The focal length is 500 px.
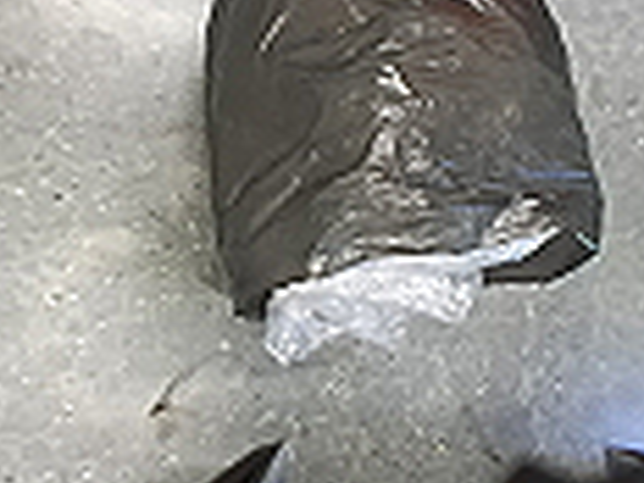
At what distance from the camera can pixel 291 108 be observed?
0.289 m

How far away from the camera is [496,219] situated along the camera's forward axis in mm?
290

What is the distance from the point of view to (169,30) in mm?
469

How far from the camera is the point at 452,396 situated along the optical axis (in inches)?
21.75

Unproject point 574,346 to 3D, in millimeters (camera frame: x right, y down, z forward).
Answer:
(313, 131, 602)

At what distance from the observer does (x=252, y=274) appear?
299 mm

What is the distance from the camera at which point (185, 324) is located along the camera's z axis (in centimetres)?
47.5

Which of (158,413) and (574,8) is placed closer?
(158,413)

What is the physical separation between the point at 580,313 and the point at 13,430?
0.604 meters

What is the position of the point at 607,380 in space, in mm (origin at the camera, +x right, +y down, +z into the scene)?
(368, 179, 621)

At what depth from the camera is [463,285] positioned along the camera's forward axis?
1.108ft

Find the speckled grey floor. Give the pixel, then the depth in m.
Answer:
(47, 241), 0.444 m

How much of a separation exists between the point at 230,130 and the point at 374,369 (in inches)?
12.08

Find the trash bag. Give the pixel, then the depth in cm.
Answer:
[396,130], 26.5 cm

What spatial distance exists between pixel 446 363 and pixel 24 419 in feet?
1.315

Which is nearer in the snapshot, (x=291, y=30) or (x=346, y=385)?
(x=291, y=30)

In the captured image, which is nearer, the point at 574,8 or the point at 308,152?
the point at 308,152

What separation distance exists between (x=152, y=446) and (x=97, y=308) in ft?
0.445

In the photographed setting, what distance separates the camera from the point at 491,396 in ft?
1.860
